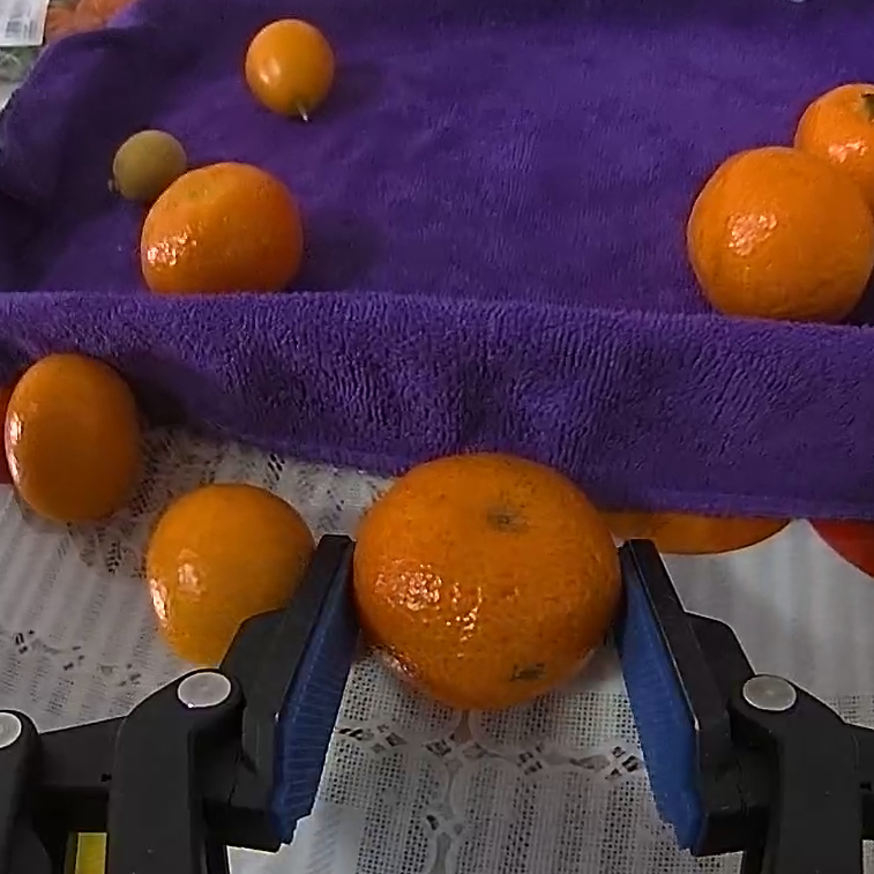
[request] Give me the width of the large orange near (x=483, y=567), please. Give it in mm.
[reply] 40 mm
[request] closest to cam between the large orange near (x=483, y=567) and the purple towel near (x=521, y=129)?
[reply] The large orange
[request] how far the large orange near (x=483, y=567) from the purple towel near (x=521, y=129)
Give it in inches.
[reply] 6.3 in
